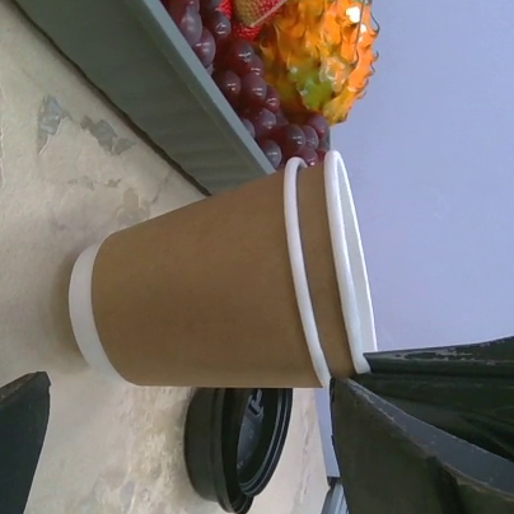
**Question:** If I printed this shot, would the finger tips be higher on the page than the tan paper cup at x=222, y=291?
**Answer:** No

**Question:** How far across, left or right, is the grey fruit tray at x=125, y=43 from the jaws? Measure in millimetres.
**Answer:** Left: 25 millimetres

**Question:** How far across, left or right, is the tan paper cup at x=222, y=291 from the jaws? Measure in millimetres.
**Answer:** Right: 11 millimetres

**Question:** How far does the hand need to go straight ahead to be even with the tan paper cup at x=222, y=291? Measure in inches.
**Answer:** Approx. 1.1 inches

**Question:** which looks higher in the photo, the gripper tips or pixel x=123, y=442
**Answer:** The gripper tips

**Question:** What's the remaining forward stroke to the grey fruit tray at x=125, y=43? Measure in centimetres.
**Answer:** Approx. 12.1 centimetres

